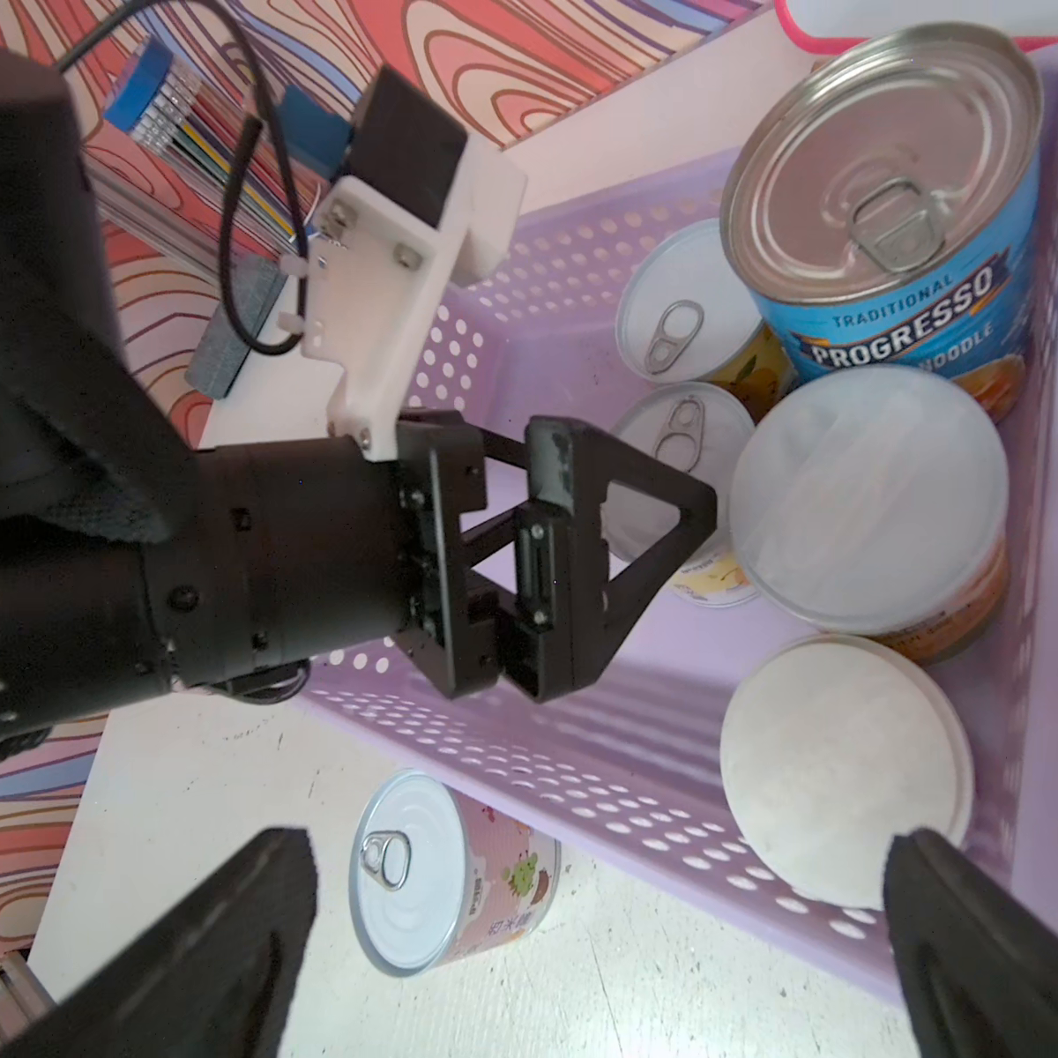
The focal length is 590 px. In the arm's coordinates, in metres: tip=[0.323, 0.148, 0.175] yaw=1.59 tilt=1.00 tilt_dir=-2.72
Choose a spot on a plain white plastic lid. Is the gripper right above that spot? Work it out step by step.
Plain white plastic lid: at (833, 760)
Going straight down, the gripper lands at: (782, 843)
Offset right in the picture ≈ 0.016 m
Offset up in the picture ≈ 0.020 m
Picture right, in the arm's axes = (cos(yaw), sin(yaw)) = (cos(1.59), sin(1.59)) = (-0.019, 1.000)
Picture up, in the arm's axes = (-sin(yaw), cos(yaw)) = (-1.000, -0.019)
Move = offset right · picture right + offset up · picture up = 0.016 · (-0.019, 1.000) + 0.020 · (-1.000, -0.019) = (-0.020, 0.016) m
New position = tip + move = (0.323, 0.148) + (-0.020, 0.016) = (0.303, 0.164) m
Length of the move = √((-0.020)² + 0.016²) = 0.026 m
Lined up (within 0.02 m)? 0.026 ≥ 0.02, so no
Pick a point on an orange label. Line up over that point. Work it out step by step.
Orange label: at (956, 616)
Going straight down, the gripper lands at: (782, 843)
Offset right in the picture ≈ 0.054 m
Offset up in the picture ≈ 0.057 m
Picture right, in the arm's axes = (cos(yaw), sin(yaw)) = (cos(1.59), sin(1.59)) = (-0.019, 1.000)
Picture up, in the arm's axes = (-sin(yaw), cos(yaw)) = (-1.000, -0.019)
Move = offset right · picture right + offset up · picture up = 0.054 · (-0.019, 1.000) + 0.057 · (-1.000, -0.019) = (-0.058, 0.053) m
New position = tip + move = (0.323, 0.148) + (-0.058, 0.053) = (0.265, 0.201) m
Length of the move = √((-0.058)² + 0.053²) = 0.079 m
Lined up before the move (within 0.02 m)? 0.079 ≥ 0.02, so no
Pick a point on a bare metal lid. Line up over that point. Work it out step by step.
Bare metal lid: at (829, 174)
Going straight down, the gripper lands at: (782, 843)
Offset right in the picture ≈ 0.047 m
Offset up in the picture ≈ 0.176 m
Picture right, in the arm's axes = (cos(yaw), sin(yaw)) = (cos(1.59), sin(1.59)) = (-0.019, 1.000)
Picture up, in the arm's axes = (-sin(yaw), cos(yaw)) = (-1.000, -0.019)
Move = offset right · picture right + offset up · picture up = 0.047 · (-0.019, 1.000) + 0.176 · (-1.000, -0.019) = (-0.177, 0.044) m
New position = tip + move = (0.323, 0.148) + (-0.177, 0.044) = (0.146, 0.192) m
Length of the move = √((-0.177)² + 0.044²) = 0.182 m
Lined up before the move (within 0.02 m)? 0.182 ≥ 0.02, so no
